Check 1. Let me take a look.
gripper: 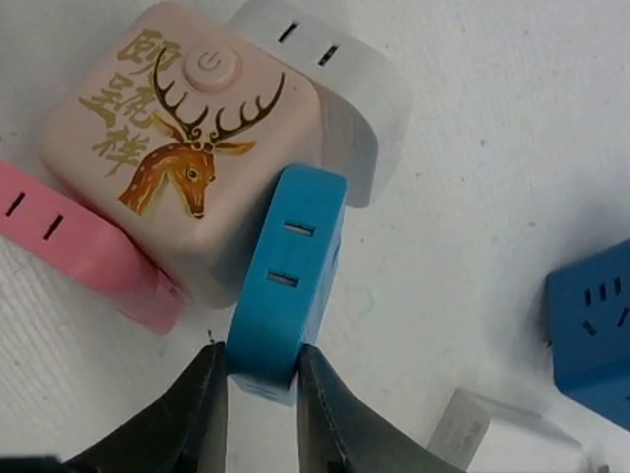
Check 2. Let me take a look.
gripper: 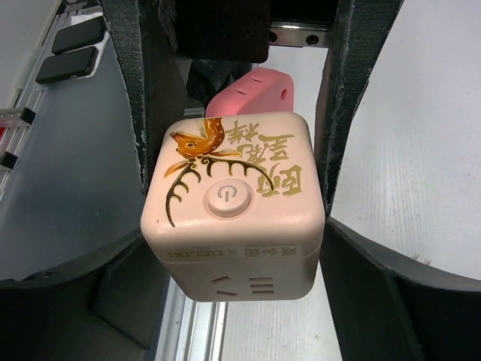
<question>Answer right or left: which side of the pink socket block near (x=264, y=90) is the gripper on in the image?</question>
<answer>Left.</answer>
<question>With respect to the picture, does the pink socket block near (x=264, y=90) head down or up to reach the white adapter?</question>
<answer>Down.</answer>
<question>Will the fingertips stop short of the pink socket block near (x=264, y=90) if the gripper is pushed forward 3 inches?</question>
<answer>No.</answer>
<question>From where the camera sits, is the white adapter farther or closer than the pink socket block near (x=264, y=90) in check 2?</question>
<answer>Closer.</answer>
